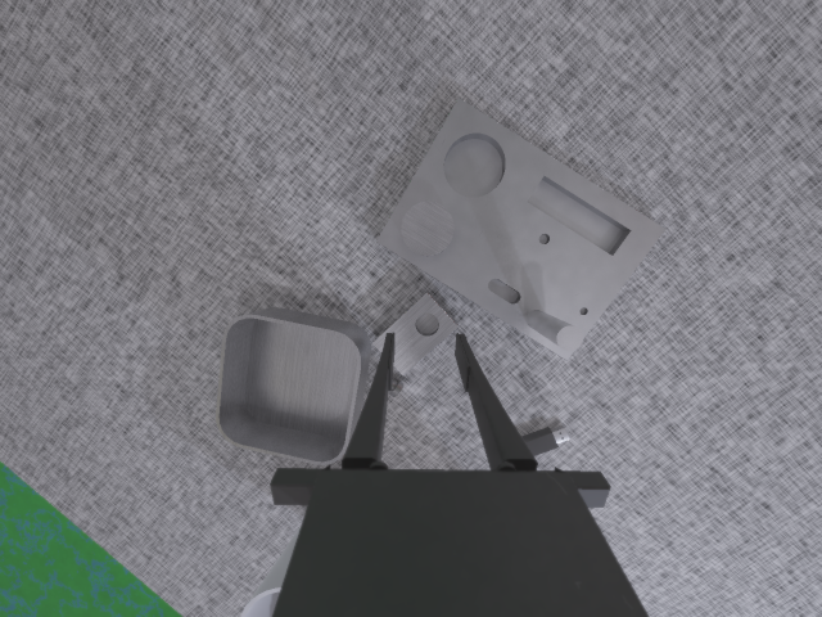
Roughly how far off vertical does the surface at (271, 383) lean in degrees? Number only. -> 90
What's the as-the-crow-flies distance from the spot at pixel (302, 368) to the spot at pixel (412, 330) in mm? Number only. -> 113
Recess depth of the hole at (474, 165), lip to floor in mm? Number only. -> 11
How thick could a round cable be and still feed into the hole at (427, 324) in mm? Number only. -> 19
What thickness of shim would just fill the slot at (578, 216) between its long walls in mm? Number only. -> 23
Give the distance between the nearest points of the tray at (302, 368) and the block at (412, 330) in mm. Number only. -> 6
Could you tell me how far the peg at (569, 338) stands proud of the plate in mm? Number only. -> 64
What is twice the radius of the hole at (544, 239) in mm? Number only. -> 8
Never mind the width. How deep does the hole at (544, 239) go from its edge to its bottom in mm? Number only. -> 6
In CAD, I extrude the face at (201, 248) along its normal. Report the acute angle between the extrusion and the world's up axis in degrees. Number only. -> 0
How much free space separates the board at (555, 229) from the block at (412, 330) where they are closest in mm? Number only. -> 12
